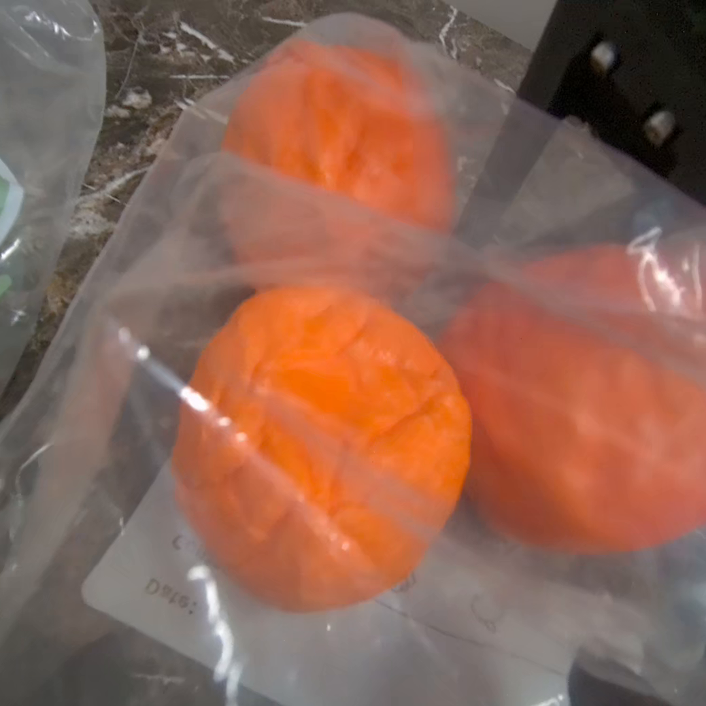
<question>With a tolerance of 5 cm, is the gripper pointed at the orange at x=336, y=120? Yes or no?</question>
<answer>No</answer>
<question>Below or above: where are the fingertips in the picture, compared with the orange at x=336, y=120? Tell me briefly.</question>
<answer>The fingertips appear below the orange at x=336, y=120 in the picture.</answer>
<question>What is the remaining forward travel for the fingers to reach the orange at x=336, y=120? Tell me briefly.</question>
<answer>8.6 cm more.</answer>
